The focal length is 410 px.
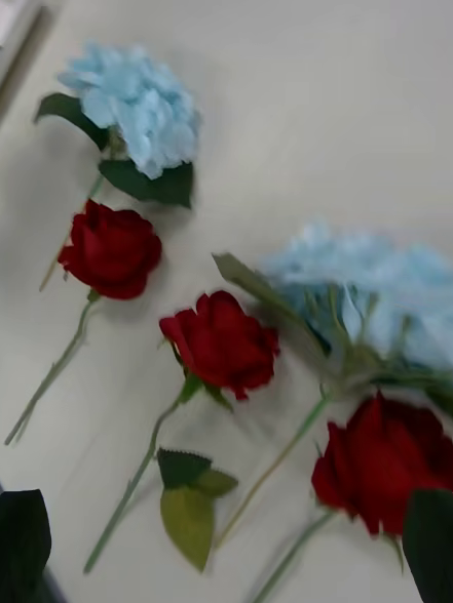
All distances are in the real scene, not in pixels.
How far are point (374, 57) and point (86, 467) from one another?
1.519ft

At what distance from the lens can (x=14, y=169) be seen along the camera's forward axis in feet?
1.80

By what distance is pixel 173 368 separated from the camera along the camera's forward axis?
14.89 inches

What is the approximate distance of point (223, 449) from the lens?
34.3 centimetres

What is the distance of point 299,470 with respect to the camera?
0.31 metres

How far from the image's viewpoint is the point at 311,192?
13.34 inches

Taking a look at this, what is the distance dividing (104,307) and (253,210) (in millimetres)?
191

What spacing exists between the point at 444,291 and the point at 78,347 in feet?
1.22

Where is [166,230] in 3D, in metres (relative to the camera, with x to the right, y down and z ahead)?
(-0.060, -0.072, 0.406)

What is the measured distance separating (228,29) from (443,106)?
0.23 metres

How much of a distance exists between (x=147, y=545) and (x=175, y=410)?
0.411ft

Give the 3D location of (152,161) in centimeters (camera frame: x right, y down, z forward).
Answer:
(-6.7, -12.8, 36.5)

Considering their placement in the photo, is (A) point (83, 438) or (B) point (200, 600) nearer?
(B) point (200, 600)

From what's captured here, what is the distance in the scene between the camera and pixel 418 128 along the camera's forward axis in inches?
12.03

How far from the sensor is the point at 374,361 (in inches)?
8.87

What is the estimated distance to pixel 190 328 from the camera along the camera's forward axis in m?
0.30

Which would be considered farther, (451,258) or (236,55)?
(236,55)

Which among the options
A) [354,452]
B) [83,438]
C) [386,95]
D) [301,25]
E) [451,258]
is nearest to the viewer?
[354,452]

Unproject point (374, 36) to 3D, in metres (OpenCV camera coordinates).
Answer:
(0.122, -0.219, 0.332)

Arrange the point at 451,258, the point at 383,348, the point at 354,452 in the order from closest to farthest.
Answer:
the point at 383,348
the point at 354,452
the point at 451,258

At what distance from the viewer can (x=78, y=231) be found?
375 millimetres

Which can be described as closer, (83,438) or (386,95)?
(386,95)

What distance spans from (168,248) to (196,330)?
13.4 cm
